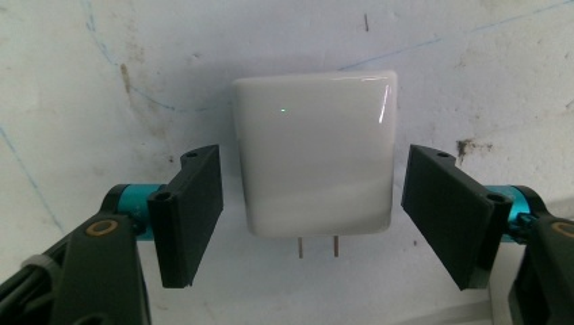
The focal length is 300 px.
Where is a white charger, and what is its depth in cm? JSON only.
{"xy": [316, 118], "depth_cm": 8.4}
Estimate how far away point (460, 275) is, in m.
0.07
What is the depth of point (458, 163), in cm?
11.0
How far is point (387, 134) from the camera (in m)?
0.08
